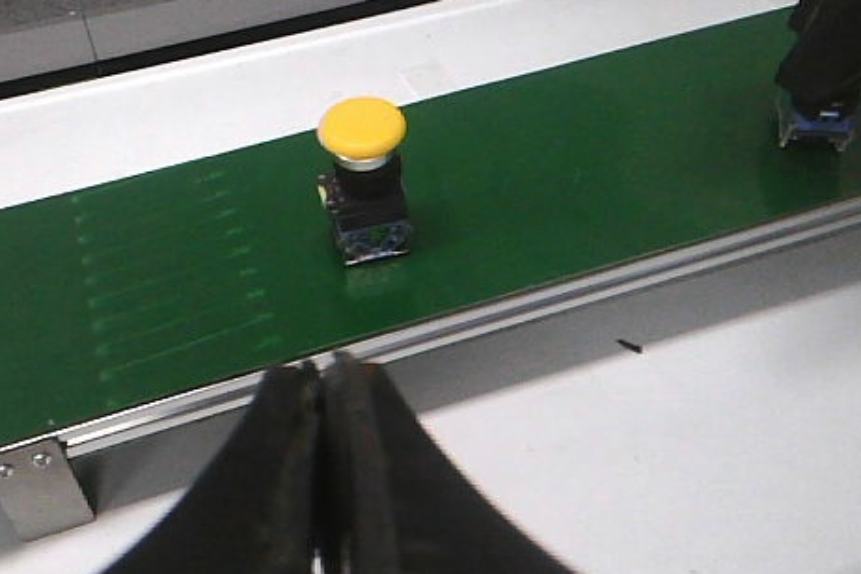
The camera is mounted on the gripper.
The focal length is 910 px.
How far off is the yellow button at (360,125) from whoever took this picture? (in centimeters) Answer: 38.8 cm.
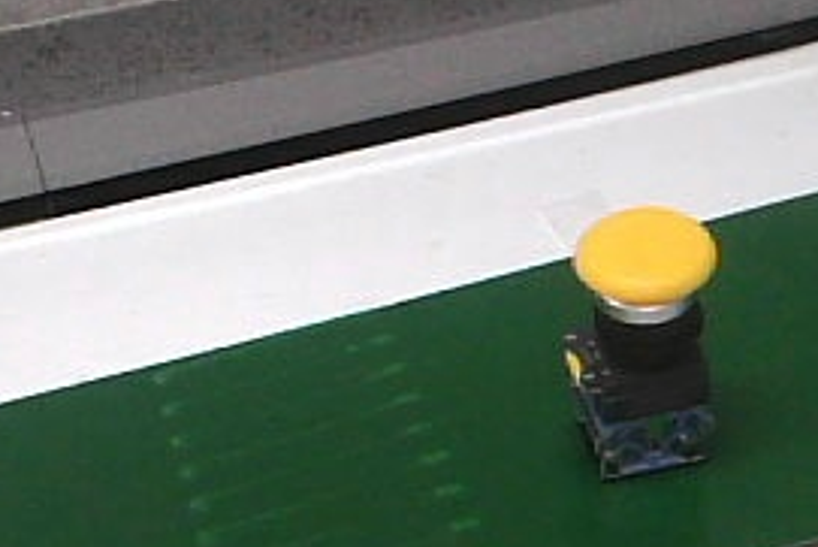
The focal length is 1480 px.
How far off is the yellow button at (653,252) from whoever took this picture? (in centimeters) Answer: 40.3 cm.
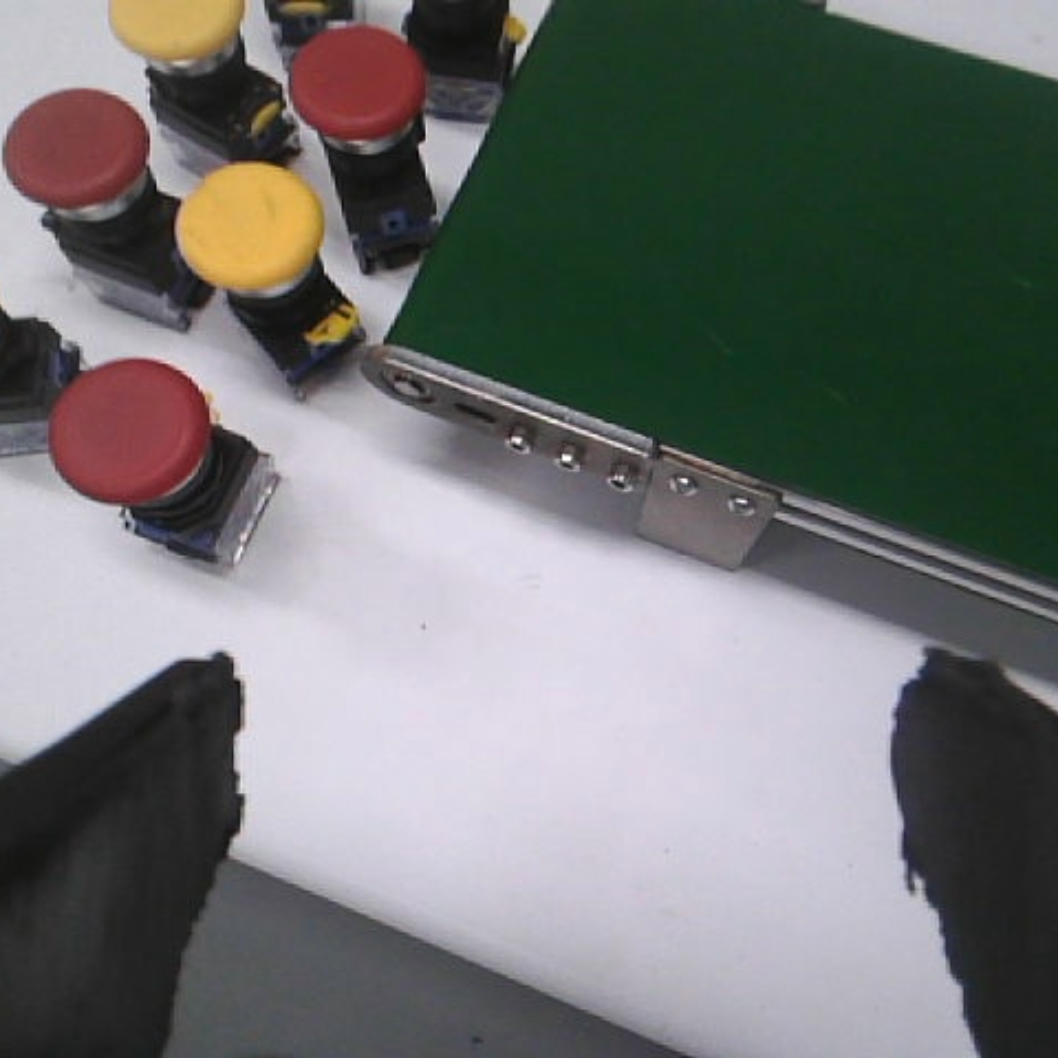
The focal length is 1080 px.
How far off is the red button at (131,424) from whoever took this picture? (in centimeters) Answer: 26.5 cm.
